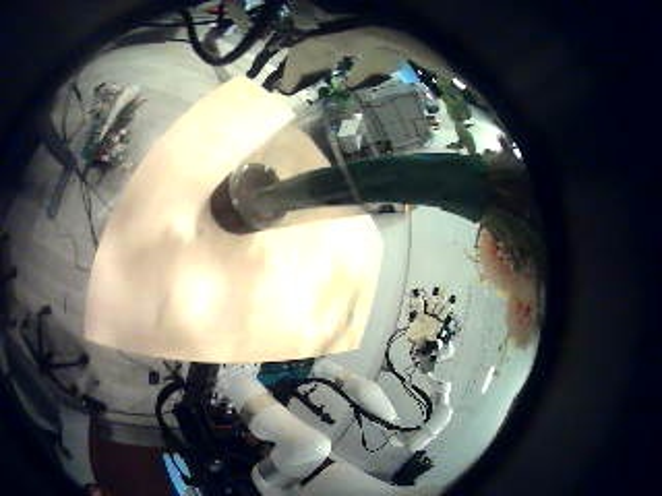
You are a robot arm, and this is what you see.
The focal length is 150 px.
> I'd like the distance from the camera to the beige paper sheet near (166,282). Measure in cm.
24.1 cm.
